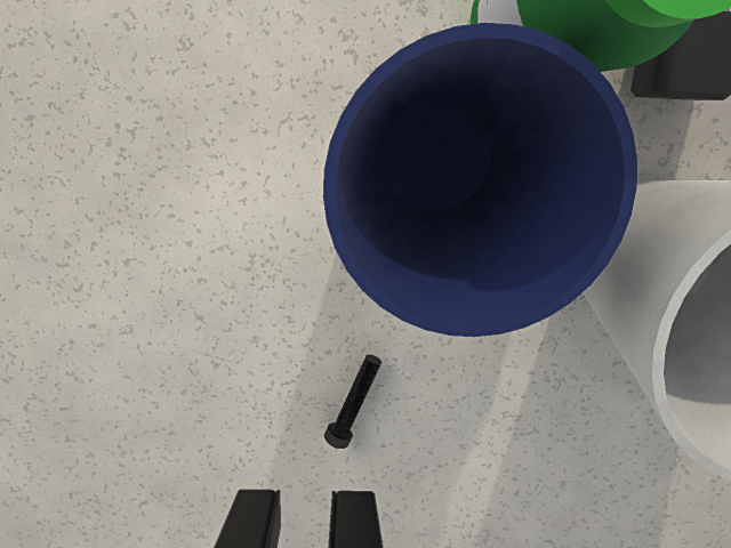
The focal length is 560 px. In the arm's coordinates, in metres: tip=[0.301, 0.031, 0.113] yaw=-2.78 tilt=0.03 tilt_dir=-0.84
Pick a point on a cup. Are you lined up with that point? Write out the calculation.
Cup: pixel (480, 179)
Spot straight below the gripper: (337, 303)
Error right in the image ≈ 0.058 m
Error up in the image ≈ 0.056 m
Image right, in the arm's axes = (cos(yaw), sin(yaw)) = (cos(-2.78), sin(-2.78)) = (-0.935, -0.354)
Image up, in the arm's axes = (-sin(yaw), cos(yaw)) = (0.354, -0.935)
Move = error right × image right + error up × image up = 0.058 × (-0.935, -0.354) + 0.056 × (0.354, -0.935) = (-0.034, -0.073) m
Goal = tip + move = (0.301, 0.031) + (-0.034, -0.073) = (0.267, -0.042) m
Length of the move = √((-0.034)² + (-0.073)²) = 0.081 m
Lined up (within 0.02 m)? 0.081 ≥ 0.02, so no
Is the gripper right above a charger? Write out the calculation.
Charger: pixel (690, 64)
Spot straight below the gripper: (337, 303)
Error right in the image ≈ 0.121 m
Error up in the image ≈ 0.101 m
Image right, in the arm's axes = (cos(yaw), sin(yaw)) = (cos(-2.78), sin(-2.78)) = (-0.935, -0.354)
Image up, in the arm's axes = (-sin(yaw), cos(yaw)) = (0.354, -0.935)
Move = error right × image right + error up × image up = 0.121 × (-0.935, -0.354) + 0.101 × (0.354, -0.935) = (-0.077, -0.137) m
Goal = tip + move = (0.301, 0.031) + (-0.077, -0.137) = (0.224, -0.106) m
Length of the move = √((-0.077)² + (-0.137)²) = 0.157 m
Lined up (within 0.02 m)? 0.157 ≥ 0.02, so no
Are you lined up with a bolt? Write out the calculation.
Bolt: pixel (352, 404)
Spot straight below the gripper: (337, 303)
Error right in the image ≈ 0.008 m
Error up in the image ≈ -0.044 m
Image right, in the arm's axes = (cos(yaw), sin(yaw)) = (cos(-2.78), sin(-2.78)) = (-0.935, -0.354)
Image up, in the arm's axes = (-sin(yaw), cos(yaw)) = (0.354, -0.935)
Move = error right × image right + error up × image up = 0.008 × (-0.935, -0.354) + (-0.044) × (0.354, -0.935) = (-0.023, 0.038) m
Goal = tip + move = (0.301, 0.031) + (-0.023, 0.038) = (0.278, 0.069) m
Length of the move = √((-0.023)² + 0.038²) = 0.044 m
Lined up (within 0.02 m)? 0.044 ≥ 0.02, so no
